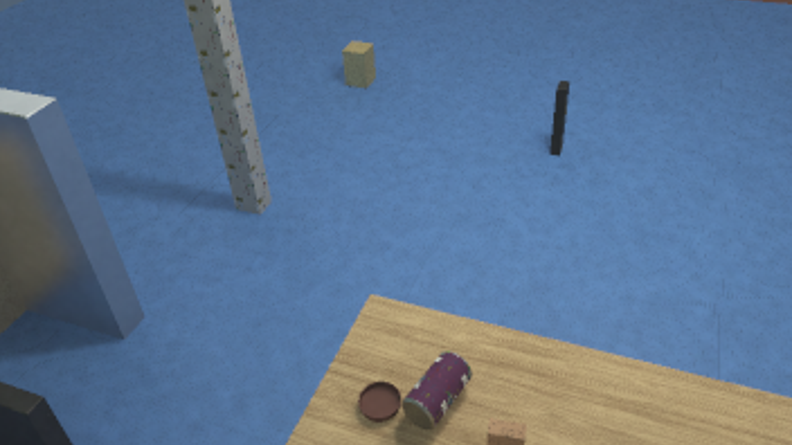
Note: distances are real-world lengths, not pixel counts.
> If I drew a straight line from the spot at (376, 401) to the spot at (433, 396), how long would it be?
0.119 m.
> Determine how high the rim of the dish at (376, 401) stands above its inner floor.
0.011 m.
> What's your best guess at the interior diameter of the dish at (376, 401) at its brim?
0.070 m.
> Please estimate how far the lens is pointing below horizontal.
40°.
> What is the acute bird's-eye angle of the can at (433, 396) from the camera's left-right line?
53°.
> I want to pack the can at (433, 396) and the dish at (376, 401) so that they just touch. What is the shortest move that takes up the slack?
0.013 m.
